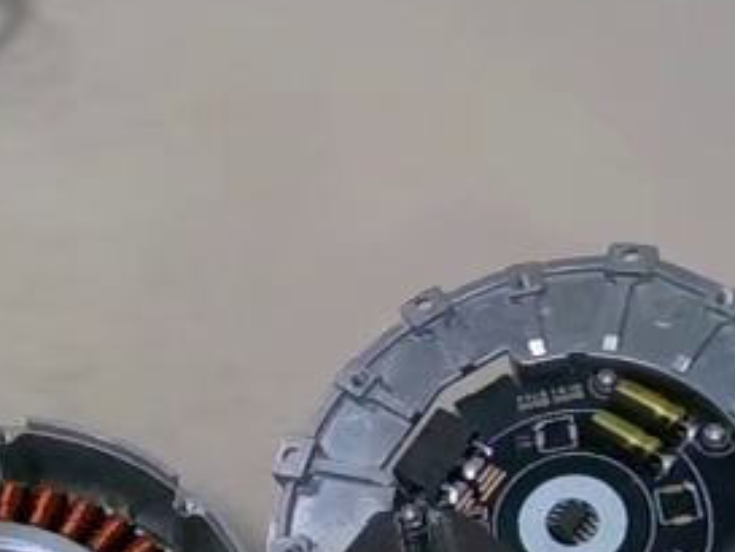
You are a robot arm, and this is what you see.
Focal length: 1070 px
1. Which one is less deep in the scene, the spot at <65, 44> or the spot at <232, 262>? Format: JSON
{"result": "spot at <232, 262>"}
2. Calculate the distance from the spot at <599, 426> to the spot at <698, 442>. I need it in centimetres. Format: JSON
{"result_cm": 1.4}
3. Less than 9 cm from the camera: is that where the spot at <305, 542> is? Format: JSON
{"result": false}
